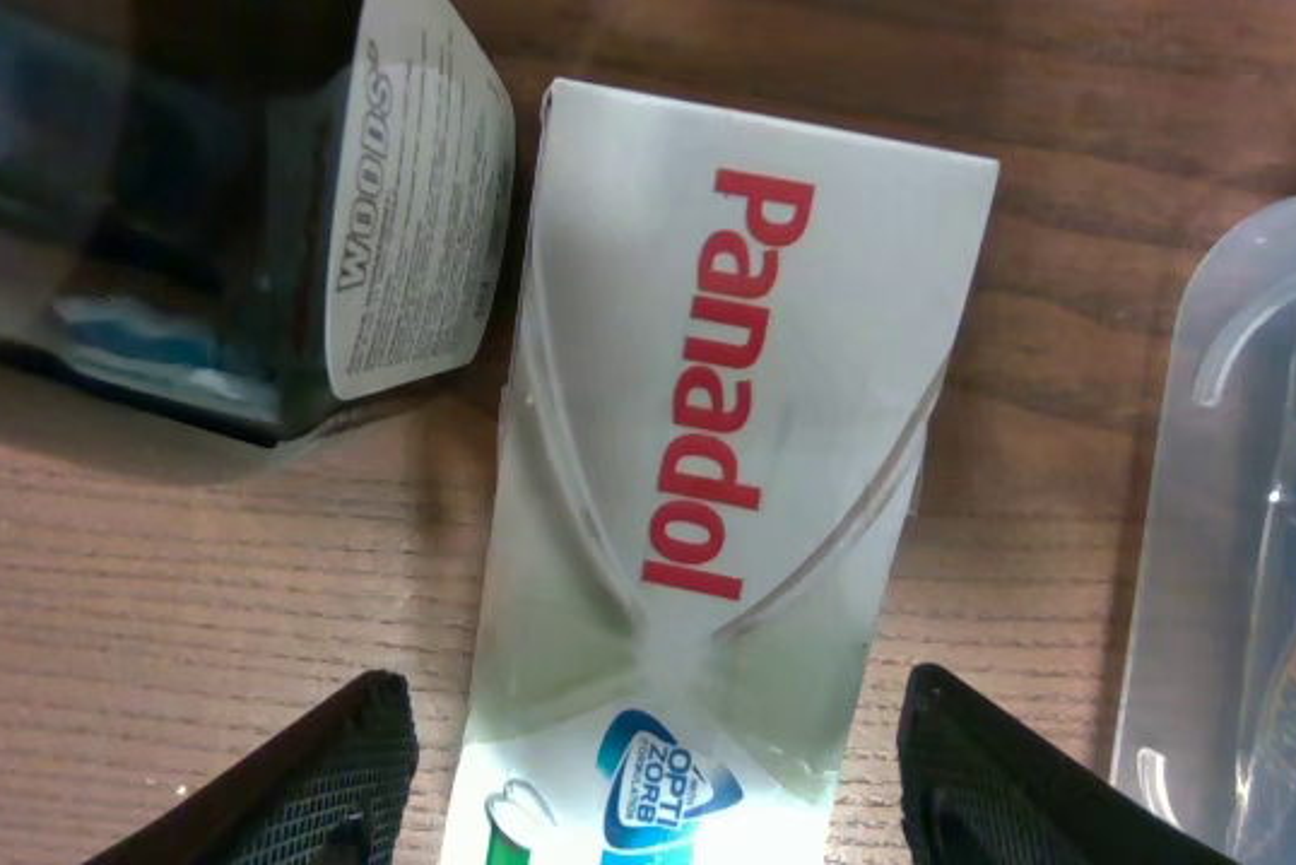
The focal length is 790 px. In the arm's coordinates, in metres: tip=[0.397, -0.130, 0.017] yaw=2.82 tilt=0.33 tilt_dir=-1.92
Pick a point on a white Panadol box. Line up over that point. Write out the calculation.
White Panadol box: pixel (757, 242)
Spot straight below the gripper: (629, 709)
Gap right in the picture ~ 0.014 m
Gap up in the picture ~ 0.055 m
Picture right, in the arm's axes = (cos(yaw), sin(yaw)) = (cos(2.82), sin(2.82)) = (-0.949, 0.316)
Picture up, in the arm's axes = (-sin(yaw), cos(yaw)) = (-0.316, -0.949)
Move = gap right * picture right + gap up * picture up = 0.014 * (-0.949, 0.316) + 0.055 * (-0.316, -0.949) = (-0.031, -0.048) m
New position = tip + move = (0.397, -0.130) + (-0.031, -0.048) = (0.366, -0.178) m
Length of the move = sqrt((-0.031)**2 + (-0.048)**2) = 0.057 m
Lined up before moving (within 0.02 m)? 0.057 >= 0.02, so no
